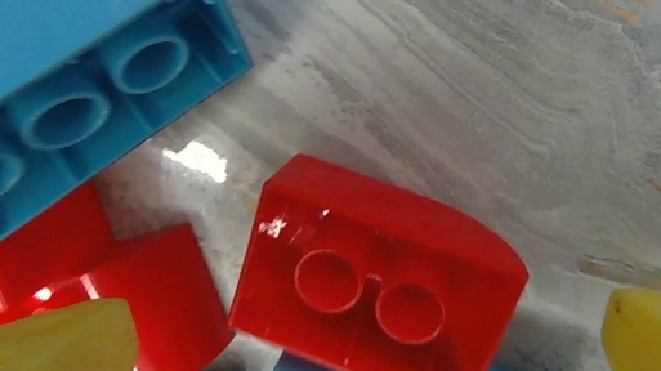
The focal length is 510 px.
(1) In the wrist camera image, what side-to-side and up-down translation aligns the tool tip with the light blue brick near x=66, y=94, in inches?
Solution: 1.8 inches left, 1.7 inches up
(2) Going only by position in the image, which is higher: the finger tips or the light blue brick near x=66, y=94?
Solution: the light blue brick near x=66, y=94
